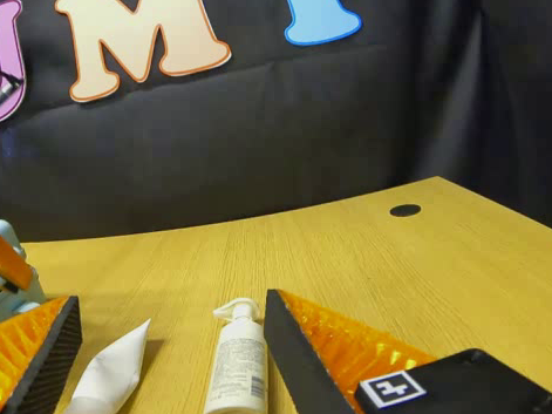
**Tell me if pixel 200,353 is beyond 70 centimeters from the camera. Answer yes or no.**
no

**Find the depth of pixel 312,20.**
71.2 centimeters

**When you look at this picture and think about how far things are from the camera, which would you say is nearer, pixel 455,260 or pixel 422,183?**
pixel 455,260

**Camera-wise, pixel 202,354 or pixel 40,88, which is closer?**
pixel 202,354

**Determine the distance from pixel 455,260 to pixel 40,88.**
90.8 centimeters

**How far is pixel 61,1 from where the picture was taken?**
64.9 centimeters

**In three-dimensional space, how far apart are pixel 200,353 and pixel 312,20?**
72.6 centimeters

